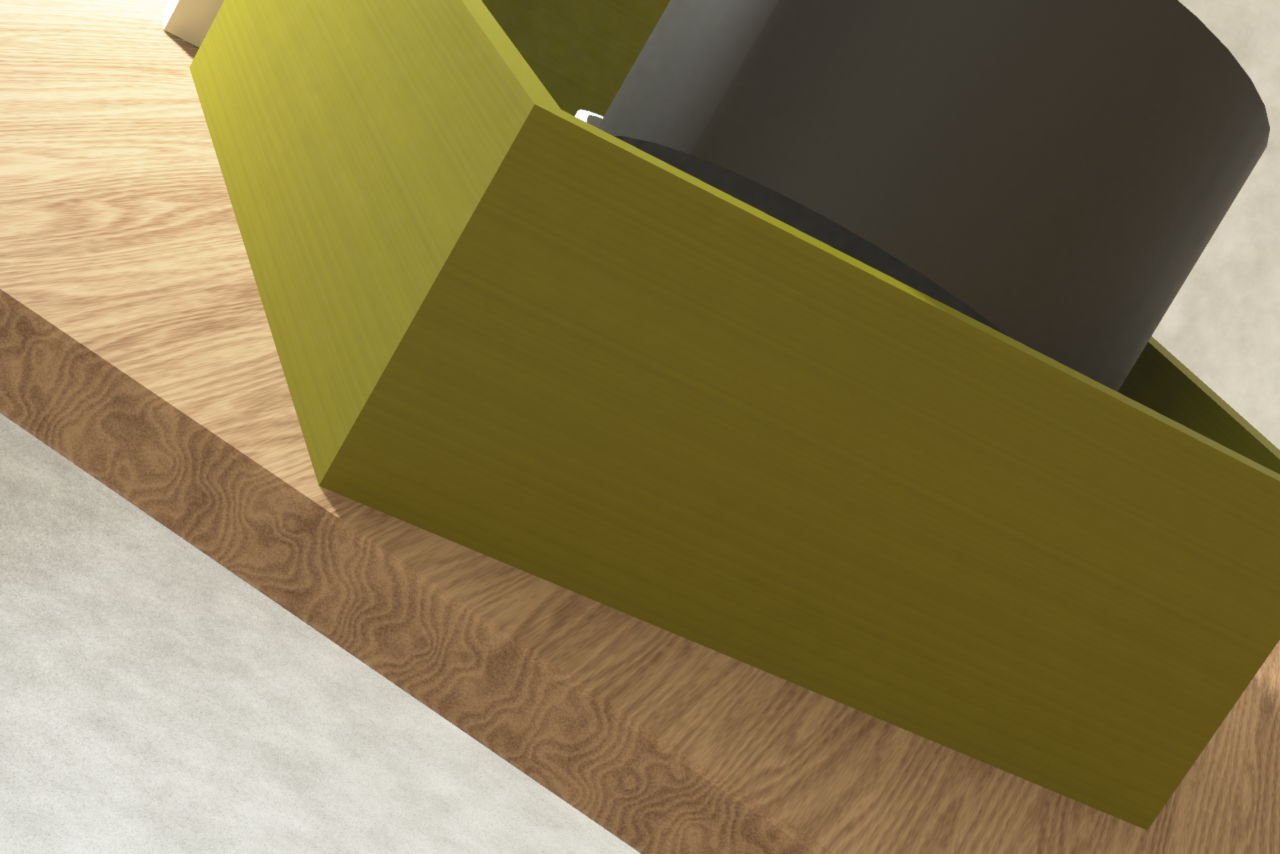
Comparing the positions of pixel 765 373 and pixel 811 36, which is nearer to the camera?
pixel 765 373

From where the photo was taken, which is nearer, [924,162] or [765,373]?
[765,373]

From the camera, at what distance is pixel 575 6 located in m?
1.051

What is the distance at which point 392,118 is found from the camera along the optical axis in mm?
756

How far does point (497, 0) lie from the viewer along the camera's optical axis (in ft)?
3.418

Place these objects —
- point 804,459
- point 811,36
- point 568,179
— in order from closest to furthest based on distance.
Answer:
point 568,179, point 804,459, point 811,36

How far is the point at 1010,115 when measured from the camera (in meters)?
0.752

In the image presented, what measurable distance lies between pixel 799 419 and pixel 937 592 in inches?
3.00

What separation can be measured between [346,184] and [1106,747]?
0.294m

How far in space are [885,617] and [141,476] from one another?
0.728 ft

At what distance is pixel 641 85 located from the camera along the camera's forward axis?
80.6 cm

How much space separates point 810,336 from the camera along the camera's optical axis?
0.699 meters

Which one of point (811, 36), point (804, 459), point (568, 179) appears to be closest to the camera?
point (568, 179)

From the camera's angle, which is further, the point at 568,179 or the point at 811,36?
the point at 811,36

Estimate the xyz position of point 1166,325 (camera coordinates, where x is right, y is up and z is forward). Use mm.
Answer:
(772, 149, 3681)

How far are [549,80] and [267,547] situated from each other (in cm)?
43.3

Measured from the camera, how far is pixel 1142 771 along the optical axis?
0.793 meters

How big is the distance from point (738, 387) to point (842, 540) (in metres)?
0.061

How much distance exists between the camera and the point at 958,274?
2.462 ft

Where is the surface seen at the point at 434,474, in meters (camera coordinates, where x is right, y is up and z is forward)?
(-0.056, -0.013, 0.688)

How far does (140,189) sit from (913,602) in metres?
0.297

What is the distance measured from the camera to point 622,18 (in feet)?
3.473

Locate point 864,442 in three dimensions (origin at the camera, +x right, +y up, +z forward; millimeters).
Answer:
(64, -4, 718)
